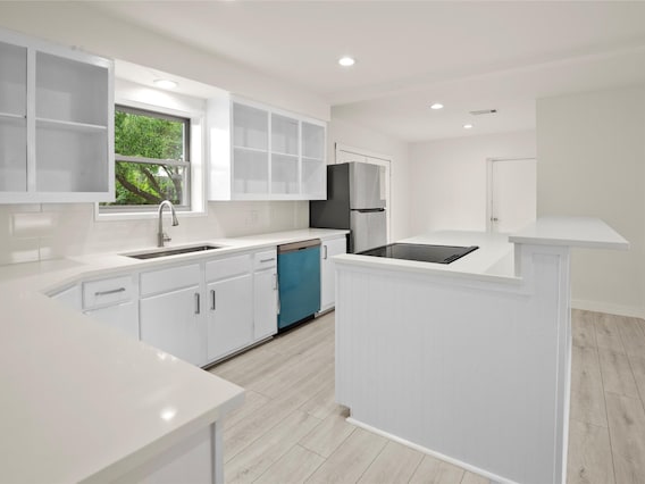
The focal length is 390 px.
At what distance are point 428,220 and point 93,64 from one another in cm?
591

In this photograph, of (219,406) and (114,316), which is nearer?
(219,406)

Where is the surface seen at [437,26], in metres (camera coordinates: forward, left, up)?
(2.62, -0.79, 1.48)

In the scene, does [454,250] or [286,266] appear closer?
[454,250]

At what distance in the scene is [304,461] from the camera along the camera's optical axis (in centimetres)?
185

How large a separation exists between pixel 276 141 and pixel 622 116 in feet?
11.9

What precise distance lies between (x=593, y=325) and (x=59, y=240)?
4606mm

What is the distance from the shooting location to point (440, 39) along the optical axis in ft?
9.22

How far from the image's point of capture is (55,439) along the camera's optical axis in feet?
1.87

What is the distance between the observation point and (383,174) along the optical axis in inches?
253

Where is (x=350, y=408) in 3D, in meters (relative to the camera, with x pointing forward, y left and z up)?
(2.19, -0.16, -0.95)

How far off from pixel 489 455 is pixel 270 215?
10.1 feet

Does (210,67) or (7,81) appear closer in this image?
(7,81)

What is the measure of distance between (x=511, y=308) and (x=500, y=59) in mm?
2526

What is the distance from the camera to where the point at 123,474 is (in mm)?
538

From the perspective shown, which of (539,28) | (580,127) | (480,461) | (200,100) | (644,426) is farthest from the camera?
(580,127)

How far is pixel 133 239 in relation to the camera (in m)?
2.99

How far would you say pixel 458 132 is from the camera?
6.28m

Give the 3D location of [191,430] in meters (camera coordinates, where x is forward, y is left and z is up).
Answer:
(0.62, 0.21, -0.30)

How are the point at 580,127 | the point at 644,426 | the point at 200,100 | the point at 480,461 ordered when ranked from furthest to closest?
the point at 580,127
the point at 200,100
the point at 644,426
the point at 480,461

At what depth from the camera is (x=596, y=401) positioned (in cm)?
235

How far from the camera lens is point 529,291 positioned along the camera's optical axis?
1.54 m

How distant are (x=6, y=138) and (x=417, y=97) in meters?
3.66
